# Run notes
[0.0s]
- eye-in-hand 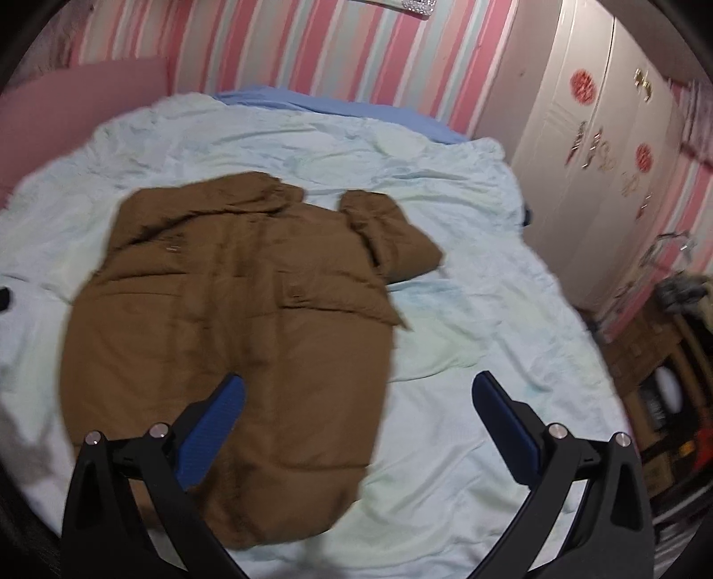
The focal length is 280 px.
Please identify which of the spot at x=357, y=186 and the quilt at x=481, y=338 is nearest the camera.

the quilt at x=481, y=338

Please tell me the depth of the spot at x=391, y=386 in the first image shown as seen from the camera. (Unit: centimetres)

33.7 cm

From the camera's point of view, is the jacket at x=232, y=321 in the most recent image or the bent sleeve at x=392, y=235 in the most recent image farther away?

the bent sleeve

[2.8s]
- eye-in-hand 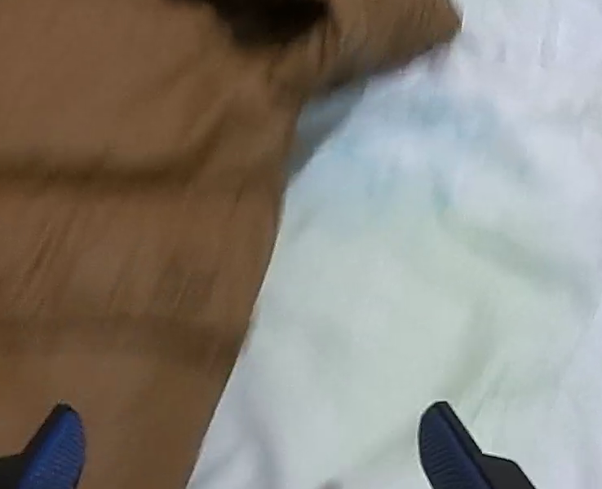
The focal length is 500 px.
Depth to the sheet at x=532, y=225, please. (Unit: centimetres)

26.6 cm

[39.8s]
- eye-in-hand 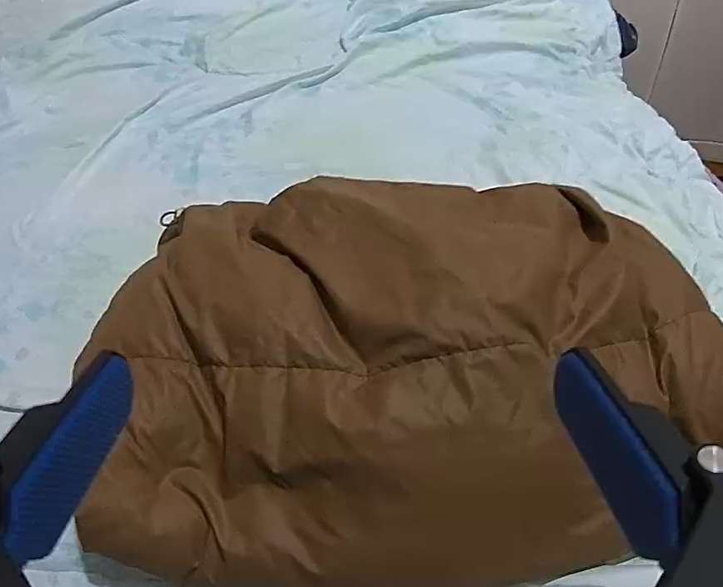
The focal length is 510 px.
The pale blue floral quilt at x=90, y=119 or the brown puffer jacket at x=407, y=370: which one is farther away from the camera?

the pale blue floral quilt

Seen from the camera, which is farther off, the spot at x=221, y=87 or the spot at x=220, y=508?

the spot at x=221, y=87

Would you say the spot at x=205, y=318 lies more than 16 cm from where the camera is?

yes

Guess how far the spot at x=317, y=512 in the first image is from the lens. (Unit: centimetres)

15.6 cm

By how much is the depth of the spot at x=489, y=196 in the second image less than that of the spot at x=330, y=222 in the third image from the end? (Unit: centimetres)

22.5 cm

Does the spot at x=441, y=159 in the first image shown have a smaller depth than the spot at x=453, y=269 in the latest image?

no

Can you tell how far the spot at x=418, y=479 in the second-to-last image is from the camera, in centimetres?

17.9 cm

